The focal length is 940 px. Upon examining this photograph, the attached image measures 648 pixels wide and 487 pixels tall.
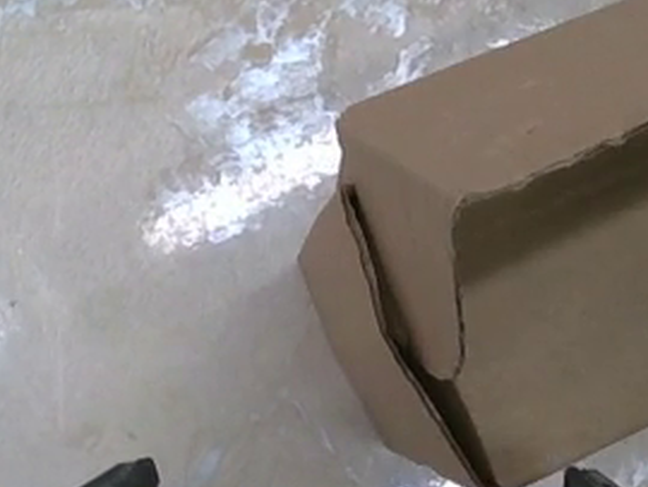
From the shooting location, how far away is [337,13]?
0.880 ft

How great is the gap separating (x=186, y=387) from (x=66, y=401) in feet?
0.101

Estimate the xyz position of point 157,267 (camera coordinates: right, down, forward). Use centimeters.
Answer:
(-4.4, 0.7, 25.5)

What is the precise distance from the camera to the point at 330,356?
0.841 feet

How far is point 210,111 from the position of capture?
0.261 meters

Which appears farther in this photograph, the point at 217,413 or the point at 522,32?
the point at 522,32

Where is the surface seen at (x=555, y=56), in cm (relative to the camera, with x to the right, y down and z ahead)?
(3.7, -3.0, 15.0)

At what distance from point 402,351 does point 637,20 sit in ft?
0.224

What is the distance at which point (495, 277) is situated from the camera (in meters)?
0.159

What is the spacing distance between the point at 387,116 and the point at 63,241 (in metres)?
0.131

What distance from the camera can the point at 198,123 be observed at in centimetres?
26.1

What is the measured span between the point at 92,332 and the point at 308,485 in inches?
2.77

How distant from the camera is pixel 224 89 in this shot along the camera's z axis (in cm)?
26.3

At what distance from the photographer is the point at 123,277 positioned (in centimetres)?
25.4

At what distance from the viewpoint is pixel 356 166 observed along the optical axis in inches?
5.98

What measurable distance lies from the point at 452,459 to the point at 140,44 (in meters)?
0.154

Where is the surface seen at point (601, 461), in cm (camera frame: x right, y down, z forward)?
(8.0, 6.3, 26.0)

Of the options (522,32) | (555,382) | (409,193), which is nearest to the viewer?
(409,193)

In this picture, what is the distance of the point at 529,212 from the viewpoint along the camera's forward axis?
16.1 centimetres

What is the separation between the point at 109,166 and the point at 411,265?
0.140m

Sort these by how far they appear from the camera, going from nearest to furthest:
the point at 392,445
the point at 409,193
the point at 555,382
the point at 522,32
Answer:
1. the point at 409,193
2. the point at 555,382
3. the point at 392,445
4. the point at 522,32

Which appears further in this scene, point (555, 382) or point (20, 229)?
point (20, 229)
